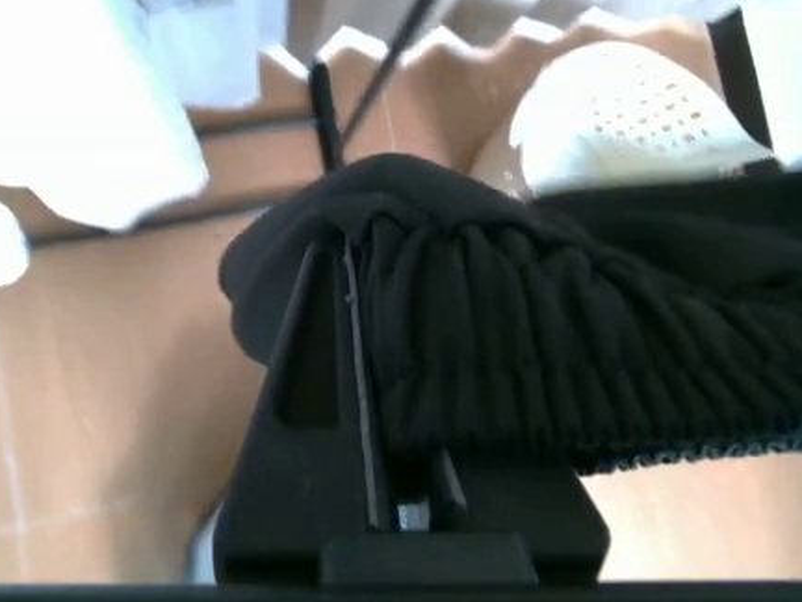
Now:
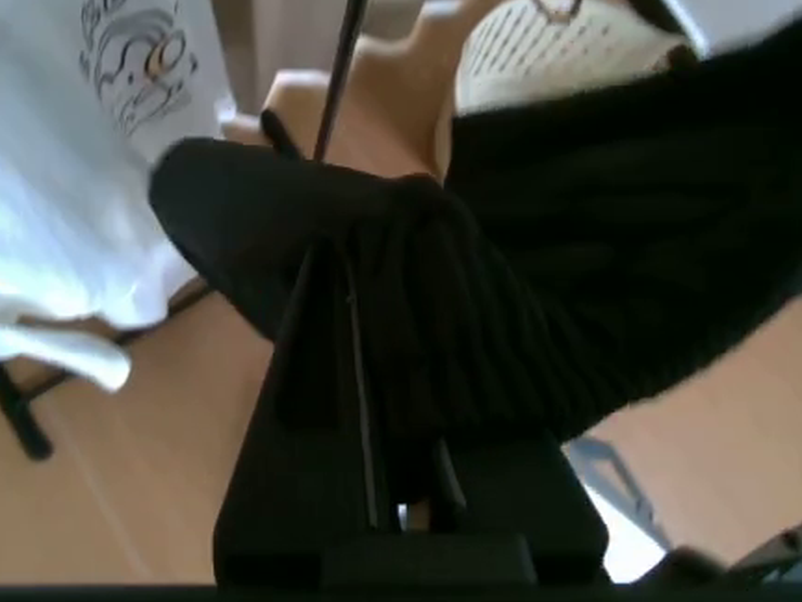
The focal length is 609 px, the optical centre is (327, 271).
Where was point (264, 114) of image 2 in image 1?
[316, 67]
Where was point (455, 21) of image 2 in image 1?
[545, 48]
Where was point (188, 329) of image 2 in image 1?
[157, 252]
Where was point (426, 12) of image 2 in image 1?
[519, 28]
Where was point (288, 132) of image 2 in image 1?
[332, 94]
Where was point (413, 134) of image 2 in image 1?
[457, 145]
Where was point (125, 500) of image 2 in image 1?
[22, 395]
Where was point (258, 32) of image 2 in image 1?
out of view
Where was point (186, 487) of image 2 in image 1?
[89, 407]
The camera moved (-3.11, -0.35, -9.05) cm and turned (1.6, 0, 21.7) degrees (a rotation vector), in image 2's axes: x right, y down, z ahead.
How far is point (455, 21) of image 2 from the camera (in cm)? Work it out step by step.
Same point in image 1: (545, 48)
Lens distortion: small
Without the rotation = (545, 48) rotated by (-1.6, 0, -21.7) degrees = (449, 3)
Disparity in y = 3 − 21 = -18 px
Pixels from centre = 3 − 271 = -268 px
Depth = (focal length × move down − pixels from centre × move ahead) ÷ disparity = (609 × (-0.35) − (-268) × (-9.05)) ÷ (-18) = (-213.15 − 2425.4) ÷ (-18) = -2638.55 ÷ (-18) = 146.6 cm
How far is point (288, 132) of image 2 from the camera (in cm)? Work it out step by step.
Same point in image 1: (332, 94)
Lens distortion: small
Without the rotation = (332, 94) rotated by (-1.6, 0, -21.7) degrees = (270, 122)
Disparity in x = 270 − 288 = -18 px
Pixels from centre = 270 − 327 = -57 px
Depth = (focal length × move right − pixels from centre × move ahead) ÷ disparity = (609 × (-3.11) − (-57) × (-9.05)) ÷ (-18) = (-1893.99 − 515.85) ÷ (-18) = -2409.84 ÷ (-18) = 133.9 cm
